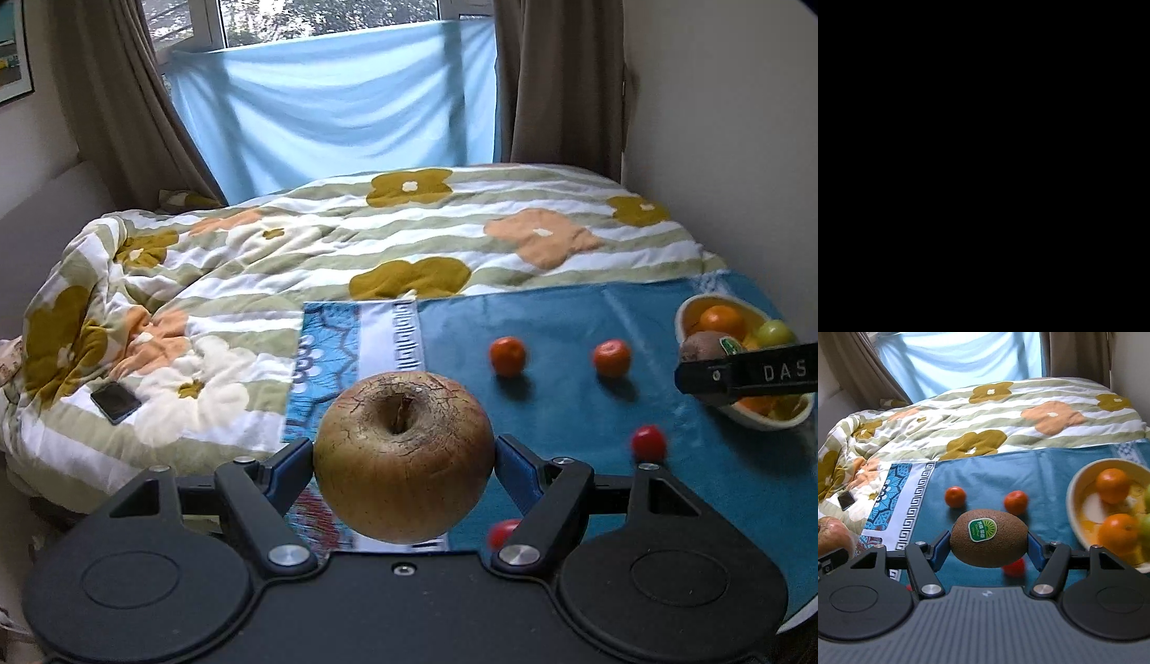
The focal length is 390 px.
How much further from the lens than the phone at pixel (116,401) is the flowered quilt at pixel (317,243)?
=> About 0.372 m.
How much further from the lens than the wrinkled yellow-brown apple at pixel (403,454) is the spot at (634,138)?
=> About 1.102 m.
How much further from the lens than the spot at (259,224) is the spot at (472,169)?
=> About 0.165 m.
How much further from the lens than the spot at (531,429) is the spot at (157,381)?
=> About 0.349 m.
